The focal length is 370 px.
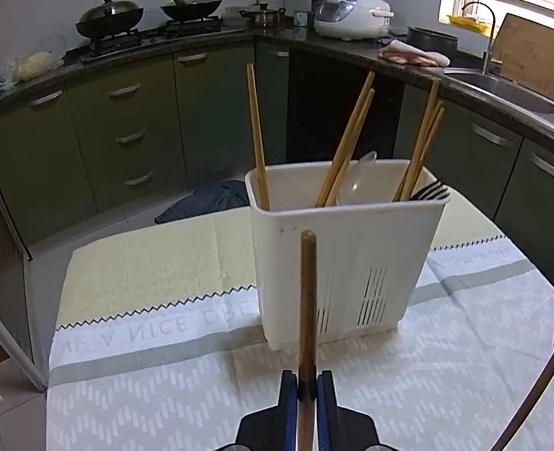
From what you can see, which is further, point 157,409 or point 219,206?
point 219,206

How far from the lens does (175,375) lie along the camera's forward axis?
307 mm

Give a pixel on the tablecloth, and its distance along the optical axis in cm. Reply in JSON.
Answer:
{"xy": [163, 410], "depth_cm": 27.9}

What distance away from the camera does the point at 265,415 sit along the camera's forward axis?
0.092 metres

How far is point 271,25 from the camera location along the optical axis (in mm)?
1795

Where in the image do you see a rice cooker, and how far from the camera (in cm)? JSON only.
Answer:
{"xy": [353, 14], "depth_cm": 130.3}

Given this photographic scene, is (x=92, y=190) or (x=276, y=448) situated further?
(x=92, y=190)

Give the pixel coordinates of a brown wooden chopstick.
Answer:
(306, 313)

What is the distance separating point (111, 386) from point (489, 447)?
0.347 m

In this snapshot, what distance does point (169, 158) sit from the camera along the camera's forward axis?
172.0 cm

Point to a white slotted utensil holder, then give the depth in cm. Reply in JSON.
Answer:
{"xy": [346, 265], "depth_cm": 26.9}

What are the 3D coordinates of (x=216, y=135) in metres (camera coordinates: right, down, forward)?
(-0.297, -0.448, 1.792)

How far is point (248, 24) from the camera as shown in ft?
5.900

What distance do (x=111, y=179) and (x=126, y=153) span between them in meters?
0.141

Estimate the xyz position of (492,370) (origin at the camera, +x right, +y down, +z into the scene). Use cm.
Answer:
(21.2, 13.5, 30.0)

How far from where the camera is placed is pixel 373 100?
1.147 meters

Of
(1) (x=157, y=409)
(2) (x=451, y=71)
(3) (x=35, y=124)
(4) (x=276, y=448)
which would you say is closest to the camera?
(4) (x=276, y=448)

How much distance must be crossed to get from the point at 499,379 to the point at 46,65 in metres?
1.842

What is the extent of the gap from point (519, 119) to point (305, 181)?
0.753 meters

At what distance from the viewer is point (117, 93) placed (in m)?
1.402

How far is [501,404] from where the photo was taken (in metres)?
0.269
